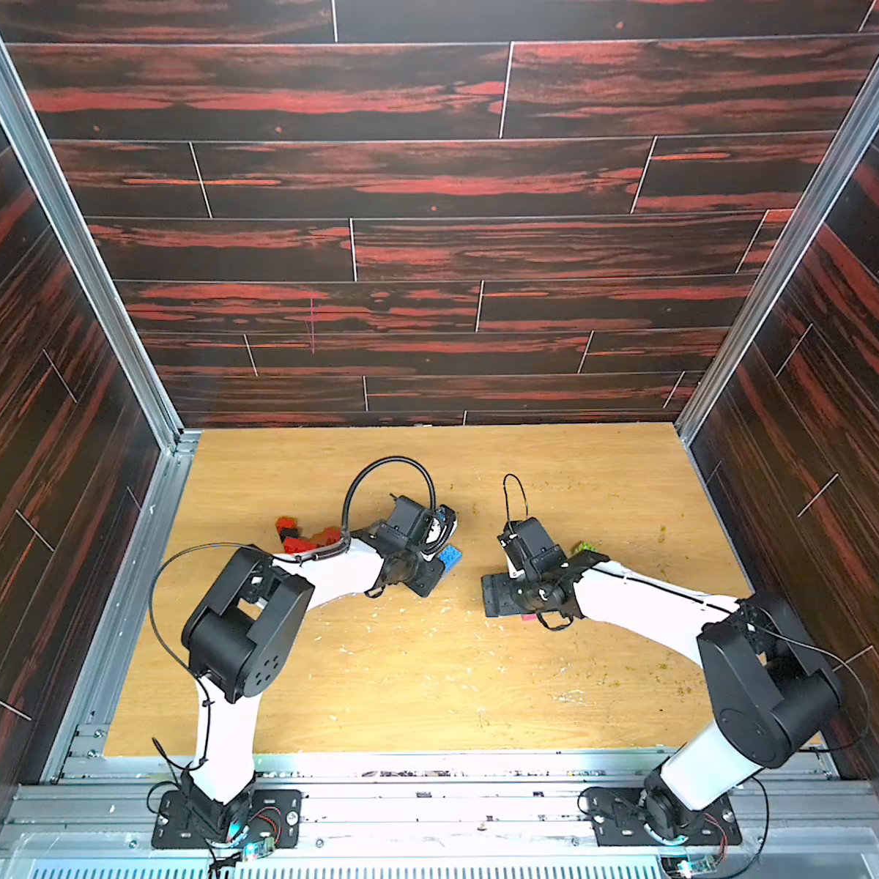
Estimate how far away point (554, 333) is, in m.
1.041
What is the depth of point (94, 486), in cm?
96.4
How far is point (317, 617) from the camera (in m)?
0.952
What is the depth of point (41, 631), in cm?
83.4
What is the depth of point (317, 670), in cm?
89.4
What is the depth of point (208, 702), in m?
0.561
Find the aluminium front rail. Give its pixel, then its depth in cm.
(366, 815), 76.4 cm
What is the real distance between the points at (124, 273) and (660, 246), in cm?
93.1
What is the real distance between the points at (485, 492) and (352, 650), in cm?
43.0
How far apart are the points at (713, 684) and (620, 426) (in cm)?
86.3
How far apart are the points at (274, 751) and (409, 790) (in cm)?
21.1
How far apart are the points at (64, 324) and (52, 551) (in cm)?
37.3
